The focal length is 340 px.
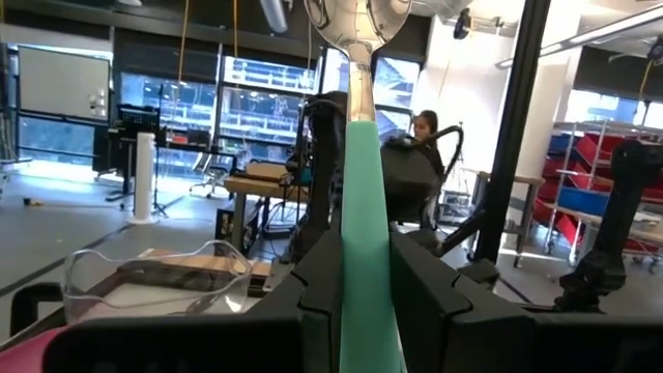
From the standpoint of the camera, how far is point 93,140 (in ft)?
13.307

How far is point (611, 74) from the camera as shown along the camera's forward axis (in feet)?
14.689

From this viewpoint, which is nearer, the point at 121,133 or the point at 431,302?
the point at 431,302

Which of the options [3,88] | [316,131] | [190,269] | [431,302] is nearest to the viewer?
[431,302]

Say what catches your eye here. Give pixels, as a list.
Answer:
- shiny silver bowl [359, 18]

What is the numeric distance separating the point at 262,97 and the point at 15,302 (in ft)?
13.358

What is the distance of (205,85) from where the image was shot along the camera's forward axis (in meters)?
4.220

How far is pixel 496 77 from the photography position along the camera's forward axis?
4.477 m

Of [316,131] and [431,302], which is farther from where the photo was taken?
[316,131]

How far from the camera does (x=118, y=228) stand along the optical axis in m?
2.987

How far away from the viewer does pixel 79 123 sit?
4.003m

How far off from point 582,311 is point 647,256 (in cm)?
421.0

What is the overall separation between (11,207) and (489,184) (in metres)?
4.111

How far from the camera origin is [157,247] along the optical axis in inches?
107.65

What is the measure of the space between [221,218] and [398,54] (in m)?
3.455

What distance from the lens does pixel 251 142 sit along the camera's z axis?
4333 mm

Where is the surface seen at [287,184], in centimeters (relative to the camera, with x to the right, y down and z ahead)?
(-27.5, -2.8, 194.6)

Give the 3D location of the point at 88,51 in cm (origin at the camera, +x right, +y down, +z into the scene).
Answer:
(-303.2, -170.3, 408.2)
